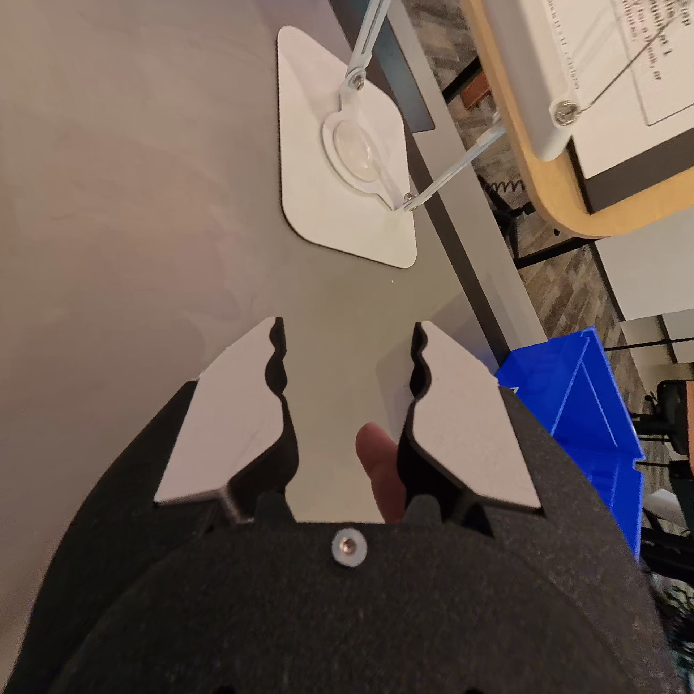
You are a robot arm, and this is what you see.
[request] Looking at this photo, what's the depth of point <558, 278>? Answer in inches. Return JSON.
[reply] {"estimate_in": 110.5}
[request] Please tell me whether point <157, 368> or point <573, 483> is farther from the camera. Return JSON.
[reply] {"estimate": "point <157, 368>"}
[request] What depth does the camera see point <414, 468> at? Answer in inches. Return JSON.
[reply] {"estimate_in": 2.8}
